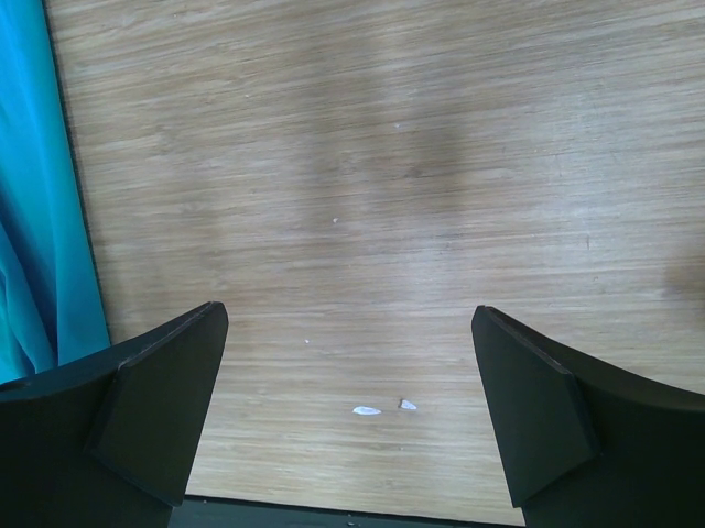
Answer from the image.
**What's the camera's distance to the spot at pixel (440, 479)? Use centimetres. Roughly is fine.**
Approx. 29 centimetres.

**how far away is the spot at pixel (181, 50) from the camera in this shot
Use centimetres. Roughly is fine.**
Approx. 22 centimetres.

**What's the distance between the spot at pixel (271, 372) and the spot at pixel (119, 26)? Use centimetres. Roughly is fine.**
Approx. 22 centimetres.

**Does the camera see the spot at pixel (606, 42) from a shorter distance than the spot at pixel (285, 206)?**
Yes.

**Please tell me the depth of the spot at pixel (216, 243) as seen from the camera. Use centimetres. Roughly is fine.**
Approx. 26 centimetres.

